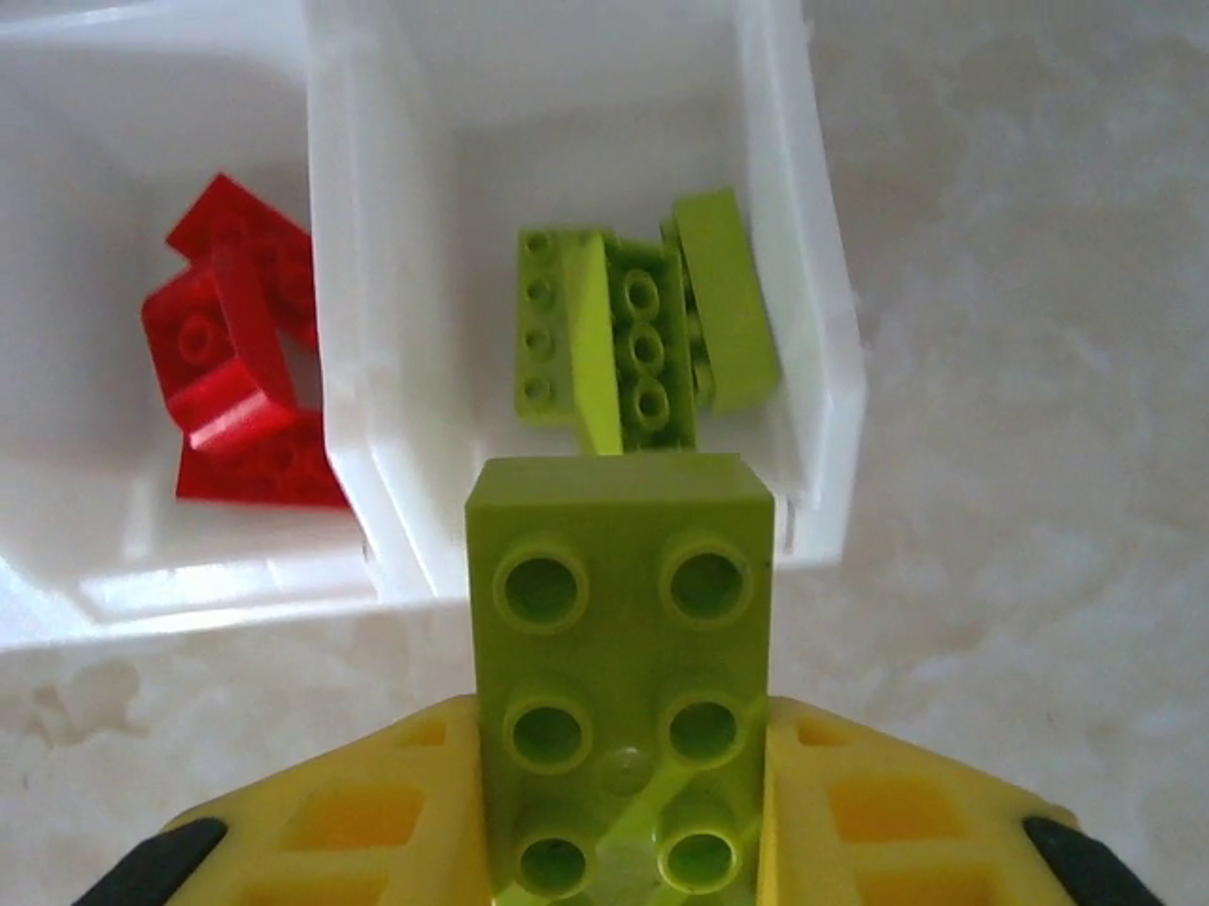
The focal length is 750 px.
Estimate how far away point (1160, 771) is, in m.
0.227
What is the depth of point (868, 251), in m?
0.258
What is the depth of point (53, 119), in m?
0.233
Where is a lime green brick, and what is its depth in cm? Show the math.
Position in the image: (624, 567)
Opposite edges: (478, 679), (766, 679)
Apparent span = 766 - 478 = 288 px
True span ≈ 3.1 cm
Depth = focal length · true span / apparent span = 750 · 3.1 / 288 = 8.1 cm
